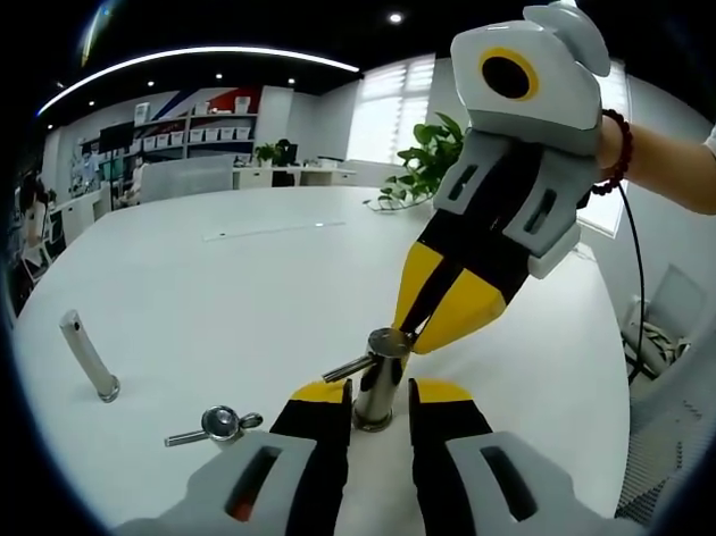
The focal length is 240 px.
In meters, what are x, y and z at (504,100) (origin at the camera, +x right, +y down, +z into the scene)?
(0.066, -0.079, 0.076)

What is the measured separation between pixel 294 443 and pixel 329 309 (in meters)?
0.172

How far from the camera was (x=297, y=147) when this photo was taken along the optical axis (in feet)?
10.833

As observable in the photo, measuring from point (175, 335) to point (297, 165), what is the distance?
11.998 ft

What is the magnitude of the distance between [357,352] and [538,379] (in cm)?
16.2

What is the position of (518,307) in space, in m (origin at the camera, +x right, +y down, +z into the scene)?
(0.212, 0.051, 0.264)

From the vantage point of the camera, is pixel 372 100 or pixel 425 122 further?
pixel 372 100

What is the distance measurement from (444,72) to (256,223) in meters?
3.085

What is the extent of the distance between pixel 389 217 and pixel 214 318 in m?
0.515

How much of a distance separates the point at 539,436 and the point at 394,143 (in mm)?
3544

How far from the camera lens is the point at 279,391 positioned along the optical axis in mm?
134

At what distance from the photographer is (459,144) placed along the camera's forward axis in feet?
2.100

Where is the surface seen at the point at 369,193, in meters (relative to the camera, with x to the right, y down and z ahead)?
(0.049, -0.326, 1.020)

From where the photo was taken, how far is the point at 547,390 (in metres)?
0.137

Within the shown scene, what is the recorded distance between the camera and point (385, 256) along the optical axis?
1.206 ft

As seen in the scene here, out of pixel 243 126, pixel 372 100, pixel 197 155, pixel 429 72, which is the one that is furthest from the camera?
pixel 243 126

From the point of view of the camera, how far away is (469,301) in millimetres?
91

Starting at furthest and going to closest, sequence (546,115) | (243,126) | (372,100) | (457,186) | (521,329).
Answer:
(243,126) → (372,100) → (521,329) → (457,186) → (546,115)

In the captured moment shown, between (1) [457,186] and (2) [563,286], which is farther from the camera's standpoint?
(2) [563,286]

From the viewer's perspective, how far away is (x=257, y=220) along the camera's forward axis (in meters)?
0.472

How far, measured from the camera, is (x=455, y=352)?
0.602ft

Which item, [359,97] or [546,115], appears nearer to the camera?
[546,115]

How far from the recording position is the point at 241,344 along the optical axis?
0.543 feet
